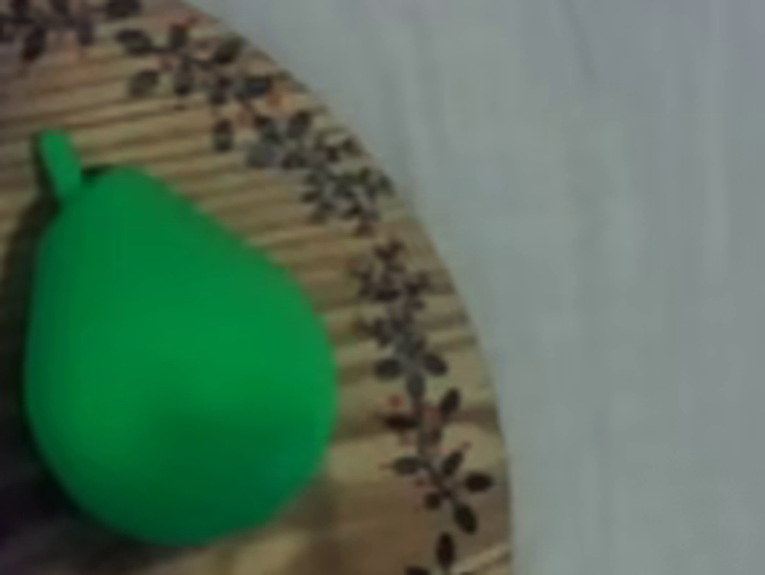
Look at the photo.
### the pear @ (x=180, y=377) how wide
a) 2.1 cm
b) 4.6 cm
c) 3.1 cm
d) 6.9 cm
d

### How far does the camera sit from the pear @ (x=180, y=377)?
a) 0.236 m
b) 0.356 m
a

